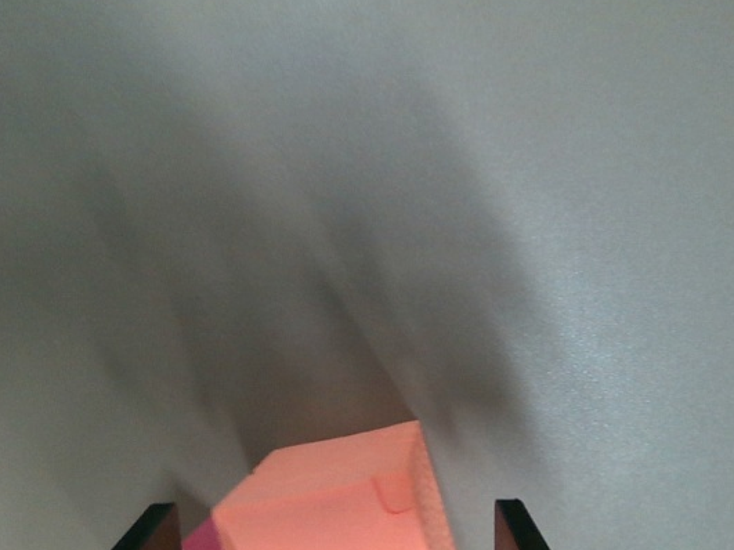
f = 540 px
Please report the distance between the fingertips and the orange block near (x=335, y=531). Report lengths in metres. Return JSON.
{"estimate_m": 0.013}
